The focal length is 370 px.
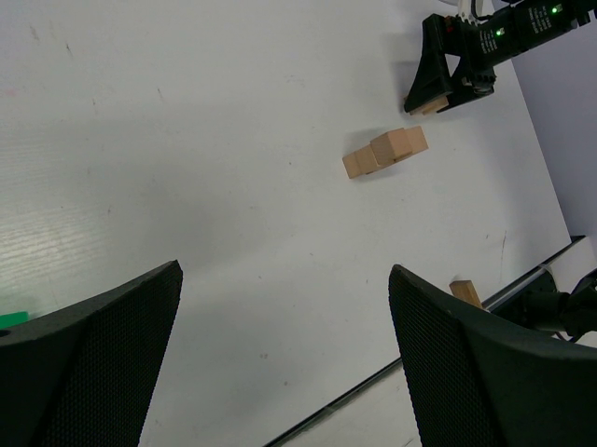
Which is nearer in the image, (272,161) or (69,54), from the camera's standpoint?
(69,54)

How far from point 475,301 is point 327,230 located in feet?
0.831

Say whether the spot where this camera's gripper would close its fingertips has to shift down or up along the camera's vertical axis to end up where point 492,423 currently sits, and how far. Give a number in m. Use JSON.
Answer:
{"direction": "down", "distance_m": 0.020}

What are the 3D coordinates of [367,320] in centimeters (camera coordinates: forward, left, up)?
(46.1, -8.8, -12.0)

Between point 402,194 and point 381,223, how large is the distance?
0.063m

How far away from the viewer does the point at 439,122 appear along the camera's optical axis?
23.59 inches

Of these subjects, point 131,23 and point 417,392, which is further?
point 131,23

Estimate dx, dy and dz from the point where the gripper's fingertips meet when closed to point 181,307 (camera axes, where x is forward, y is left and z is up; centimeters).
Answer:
(20.6, 10.7, -6.2)

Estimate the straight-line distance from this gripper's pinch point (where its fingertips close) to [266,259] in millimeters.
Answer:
261

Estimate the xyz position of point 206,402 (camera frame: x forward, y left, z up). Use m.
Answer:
(0.352, 0.088, -0.172)

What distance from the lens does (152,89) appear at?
0.376 meters

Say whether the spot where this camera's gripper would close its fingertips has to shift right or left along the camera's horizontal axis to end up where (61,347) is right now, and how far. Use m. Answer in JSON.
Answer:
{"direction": "left", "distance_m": 0.043}

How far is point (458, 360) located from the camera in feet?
0.273

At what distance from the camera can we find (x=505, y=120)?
70.0 centimetres

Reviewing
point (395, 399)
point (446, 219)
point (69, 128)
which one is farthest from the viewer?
point (446, 219)

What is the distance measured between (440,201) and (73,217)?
1.610 ft

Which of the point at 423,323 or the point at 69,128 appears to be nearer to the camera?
the point at 423,323

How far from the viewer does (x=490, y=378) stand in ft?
0.227

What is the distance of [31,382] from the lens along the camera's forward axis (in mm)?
67

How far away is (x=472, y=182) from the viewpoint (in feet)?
2.016

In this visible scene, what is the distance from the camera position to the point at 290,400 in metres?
0.394

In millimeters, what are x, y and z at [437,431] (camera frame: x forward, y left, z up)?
(95, -37, -54)

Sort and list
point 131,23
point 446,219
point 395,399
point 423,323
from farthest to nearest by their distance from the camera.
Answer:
point 446,219, point 395,399, point 131,23, point 423,323

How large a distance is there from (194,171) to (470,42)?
0.394 meters

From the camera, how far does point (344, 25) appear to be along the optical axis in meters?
0.528

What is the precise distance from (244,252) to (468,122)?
0.482 metres

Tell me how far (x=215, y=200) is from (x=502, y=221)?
51.5 centimetres
